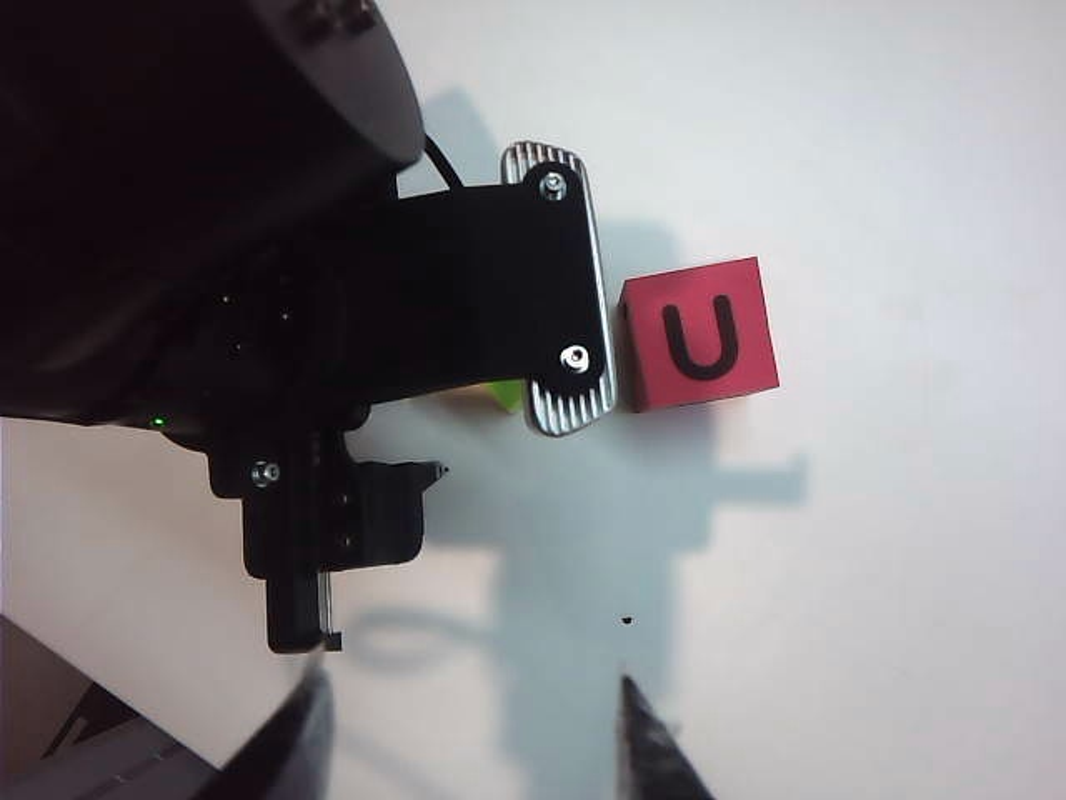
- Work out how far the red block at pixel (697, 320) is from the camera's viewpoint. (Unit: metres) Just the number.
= 0.285
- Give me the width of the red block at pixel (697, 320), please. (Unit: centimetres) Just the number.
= 5.0
